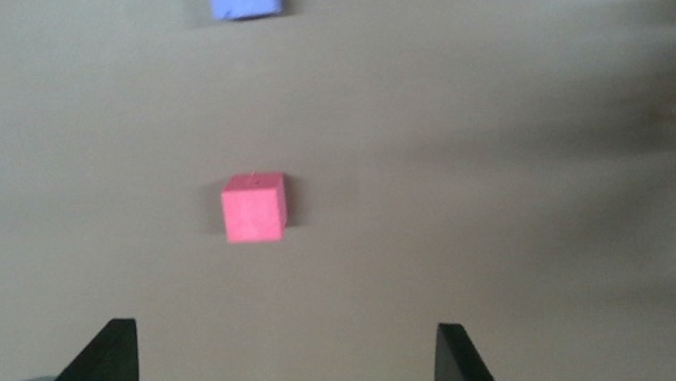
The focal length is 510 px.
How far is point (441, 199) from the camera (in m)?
0.596
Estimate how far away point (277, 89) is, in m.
0.569
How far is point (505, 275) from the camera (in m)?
0.619
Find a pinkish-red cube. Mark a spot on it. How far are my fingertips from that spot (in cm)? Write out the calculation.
Where the fingertips would meet: at (287, 352), depth ≈ 16.4 cm
Pinkish-red cube: at (254, 204), depth ≈ 54.6 cm
Ahead = object depth - fingertip depth = 54.6 - 16.4 = 38.2 cm
Right of the fingertips ≈ -5.9 cm
Down from the fingertips ≈ -1.4 cm
Total distance = √(ahead² + right² + down²) = √(38.2² + (-5.9)² + (-1.4)²) = 38.7 cm
